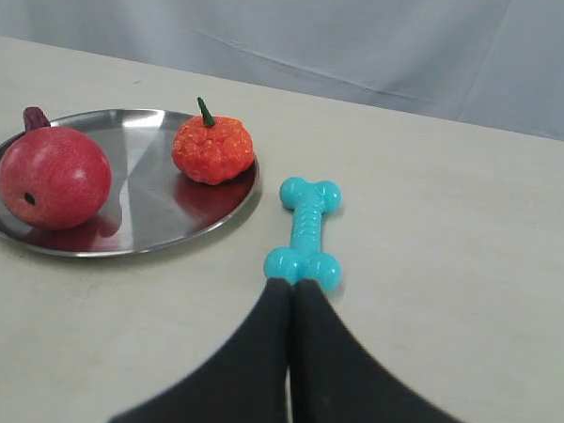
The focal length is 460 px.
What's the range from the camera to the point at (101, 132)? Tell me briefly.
Around 53.2cm.

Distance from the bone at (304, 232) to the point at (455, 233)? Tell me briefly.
Estimated: 15.5cm.

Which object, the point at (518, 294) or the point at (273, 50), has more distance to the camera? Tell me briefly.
Farther: the point at (273, 50)

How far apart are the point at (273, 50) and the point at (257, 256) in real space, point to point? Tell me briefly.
60.2cm

